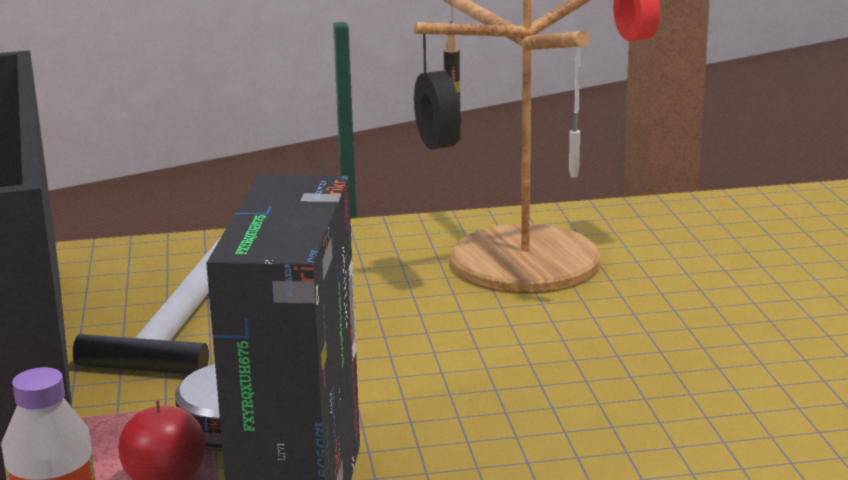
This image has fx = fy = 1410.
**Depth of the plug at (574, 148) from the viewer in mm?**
1215

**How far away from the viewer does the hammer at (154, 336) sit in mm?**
1181

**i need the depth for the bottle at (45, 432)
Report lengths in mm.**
865

